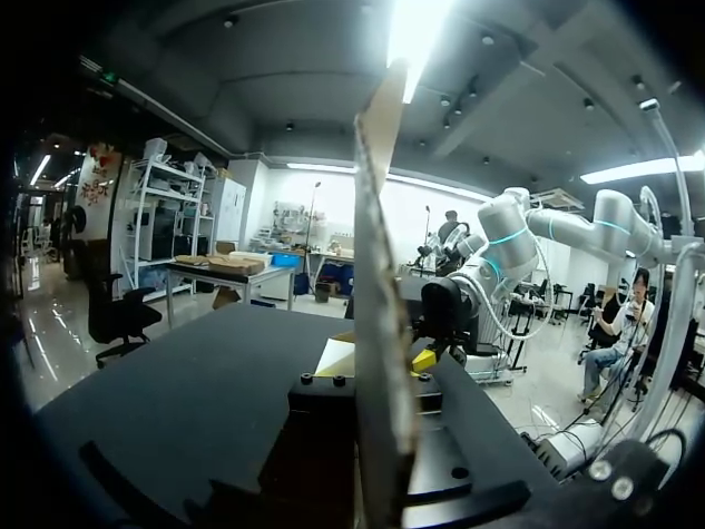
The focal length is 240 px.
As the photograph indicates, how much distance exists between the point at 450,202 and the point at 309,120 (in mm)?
3462

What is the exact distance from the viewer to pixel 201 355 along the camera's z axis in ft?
1.220

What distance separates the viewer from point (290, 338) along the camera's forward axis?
54.8cm

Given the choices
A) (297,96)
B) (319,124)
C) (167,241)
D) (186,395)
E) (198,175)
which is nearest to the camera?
(186,395)

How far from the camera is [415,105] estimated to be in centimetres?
286.3

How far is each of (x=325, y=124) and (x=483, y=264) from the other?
4378 millimetres

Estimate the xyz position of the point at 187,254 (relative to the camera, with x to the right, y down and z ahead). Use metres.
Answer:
(-2.328, -0.160, 2.709)

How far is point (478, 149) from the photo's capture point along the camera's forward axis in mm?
3711

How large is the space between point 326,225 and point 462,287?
4495 mm

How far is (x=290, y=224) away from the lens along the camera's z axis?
4.751 m

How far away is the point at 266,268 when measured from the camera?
5.530 feet

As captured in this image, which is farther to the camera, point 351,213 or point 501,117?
point 351,213

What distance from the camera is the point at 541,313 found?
13.010 feet

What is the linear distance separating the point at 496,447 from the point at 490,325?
1.821m

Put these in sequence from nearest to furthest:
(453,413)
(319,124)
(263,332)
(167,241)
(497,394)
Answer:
1. (453,413)
2. (263,332)
3. (497,394)
4. (167,241)
5. (319,124)

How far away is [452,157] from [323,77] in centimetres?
302.6

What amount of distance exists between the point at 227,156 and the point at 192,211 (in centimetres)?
172.5

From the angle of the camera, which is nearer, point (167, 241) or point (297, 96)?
point (167, 241)

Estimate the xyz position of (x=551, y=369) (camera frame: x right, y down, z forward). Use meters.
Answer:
(2.167, 1.134, 1.664)

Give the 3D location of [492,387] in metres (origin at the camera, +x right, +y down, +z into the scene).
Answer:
(1.151, 1.012, 1.487)

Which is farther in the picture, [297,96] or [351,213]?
[351,213]

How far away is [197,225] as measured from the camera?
277.8 centimetres

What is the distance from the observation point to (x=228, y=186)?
3321 mm
